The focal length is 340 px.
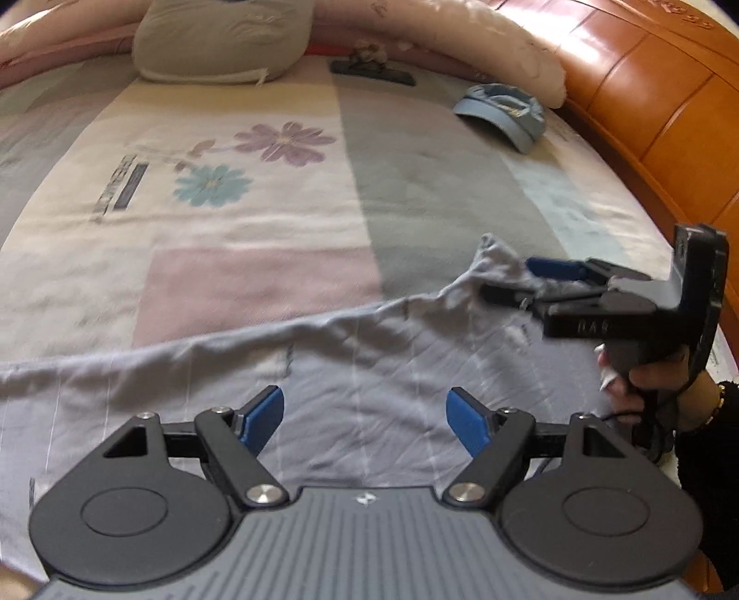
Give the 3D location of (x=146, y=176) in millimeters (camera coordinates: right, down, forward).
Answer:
(-210, -129, 261)

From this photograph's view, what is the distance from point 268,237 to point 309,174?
3.83 inches

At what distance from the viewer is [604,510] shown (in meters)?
0.047

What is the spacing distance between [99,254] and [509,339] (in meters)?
0.323

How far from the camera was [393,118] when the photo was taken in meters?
0.427

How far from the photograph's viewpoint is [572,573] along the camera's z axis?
0.115 feet

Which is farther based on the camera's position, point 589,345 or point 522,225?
point 522,225

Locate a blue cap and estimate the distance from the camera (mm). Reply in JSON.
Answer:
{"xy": [503, 115], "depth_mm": 483}

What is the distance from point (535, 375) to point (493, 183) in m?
0.261

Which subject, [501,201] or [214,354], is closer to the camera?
[214,354]

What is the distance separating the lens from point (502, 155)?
17.96 inches

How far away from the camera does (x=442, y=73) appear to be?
0.670 m

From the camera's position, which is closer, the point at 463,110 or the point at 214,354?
the point at 214,354

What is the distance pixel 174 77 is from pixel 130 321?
16.96 inches

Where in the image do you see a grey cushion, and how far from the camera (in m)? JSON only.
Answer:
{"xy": [221, 41], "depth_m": 0.363}

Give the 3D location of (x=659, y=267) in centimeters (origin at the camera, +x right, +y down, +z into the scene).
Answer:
(49.9, -7.5, 42.5)

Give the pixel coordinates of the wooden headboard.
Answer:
[647, 115]

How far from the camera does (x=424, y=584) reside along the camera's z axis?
38 mm

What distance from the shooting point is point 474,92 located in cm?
53.0

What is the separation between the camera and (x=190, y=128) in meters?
0.319
